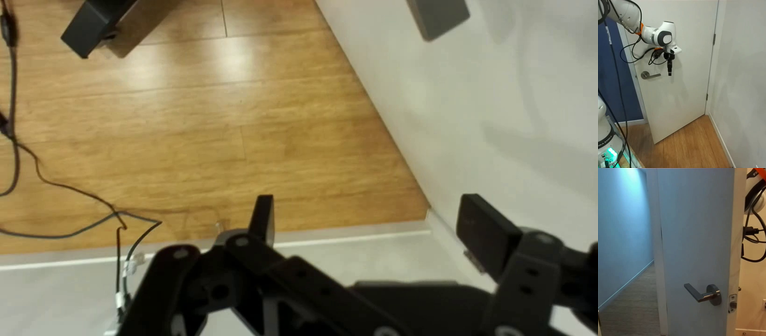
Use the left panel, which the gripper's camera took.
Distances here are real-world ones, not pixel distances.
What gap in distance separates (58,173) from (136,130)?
1.071ft

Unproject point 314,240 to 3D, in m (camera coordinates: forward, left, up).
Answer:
(1.202, -0.047, -0.246)

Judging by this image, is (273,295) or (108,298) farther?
(108,298)

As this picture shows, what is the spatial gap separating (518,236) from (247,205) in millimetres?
1135

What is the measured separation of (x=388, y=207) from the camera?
1.228 m

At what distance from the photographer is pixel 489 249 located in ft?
0.439

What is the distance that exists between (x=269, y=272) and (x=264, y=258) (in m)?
0.013

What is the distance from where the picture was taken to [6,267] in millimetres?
1212

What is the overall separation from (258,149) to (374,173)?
1.341ft

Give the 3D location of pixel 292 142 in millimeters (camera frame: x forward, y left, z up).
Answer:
(1147, 30, 94)

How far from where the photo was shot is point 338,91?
1.096 meters

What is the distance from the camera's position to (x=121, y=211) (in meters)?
1.226

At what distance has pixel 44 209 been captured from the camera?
1224mm

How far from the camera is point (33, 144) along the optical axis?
1145 millimetres

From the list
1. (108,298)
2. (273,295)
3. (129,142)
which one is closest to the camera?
(273,295)

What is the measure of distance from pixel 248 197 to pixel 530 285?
3.778 ft

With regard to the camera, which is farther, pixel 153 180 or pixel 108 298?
pixel 153 180

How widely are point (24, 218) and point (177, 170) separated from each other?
60.0cm

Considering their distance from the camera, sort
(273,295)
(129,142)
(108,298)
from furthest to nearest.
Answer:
(129,142), (108,298), (273,295)

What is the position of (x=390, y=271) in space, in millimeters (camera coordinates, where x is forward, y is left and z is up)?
(1026, -265, -304)

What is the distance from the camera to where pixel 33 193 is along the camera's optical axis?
1.203 meters

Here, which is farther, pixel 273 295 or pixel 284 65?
pixel 284 65

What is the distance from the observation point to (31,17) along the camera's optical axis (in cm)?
101.9
